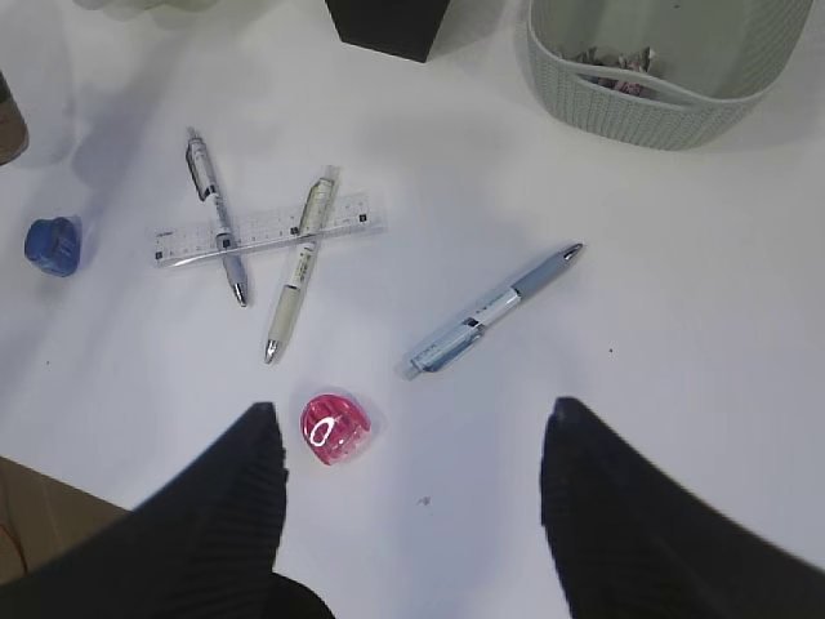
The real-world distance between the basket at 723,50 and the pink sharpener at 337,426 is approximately 371 mm.
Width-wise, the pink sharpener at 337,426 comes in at 39 mm.
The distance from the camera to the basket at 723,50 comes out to 448 mm.
